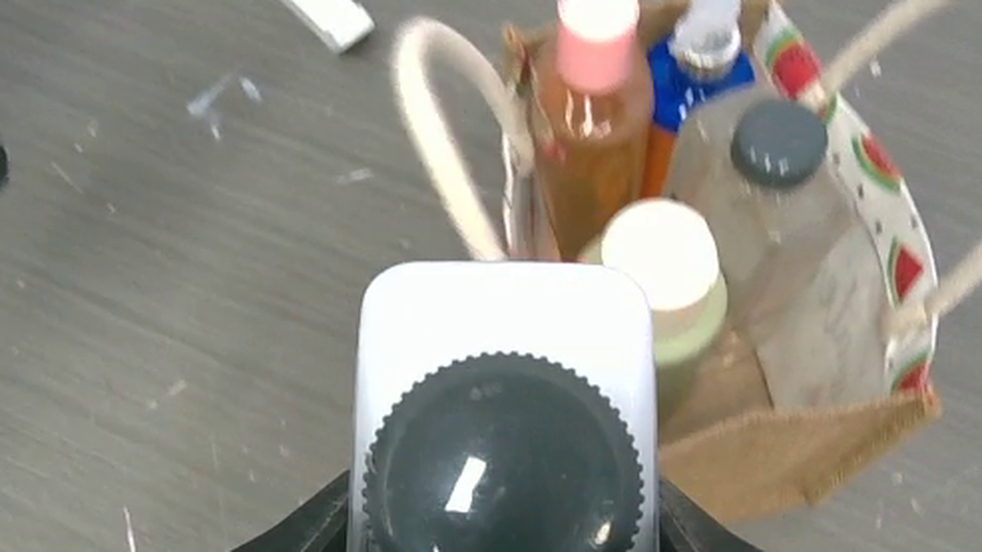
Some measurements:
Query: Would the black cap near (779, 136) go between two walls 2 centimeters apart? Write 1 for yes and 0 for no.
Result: 0
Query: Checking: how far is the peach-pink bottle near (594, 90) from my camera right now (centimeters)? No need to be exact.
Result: It's roughly 32 centimeters from the lens.
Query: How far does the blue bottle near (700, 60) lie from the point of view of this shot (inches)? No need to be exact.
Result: Depth: 13 inches.
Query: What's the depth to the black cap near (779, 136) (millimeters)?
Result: 301 millimeters.
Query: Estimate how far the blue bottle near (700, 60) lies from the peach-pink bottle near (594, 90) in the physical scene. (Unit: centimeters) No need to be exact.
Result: I get 6 centimeters.
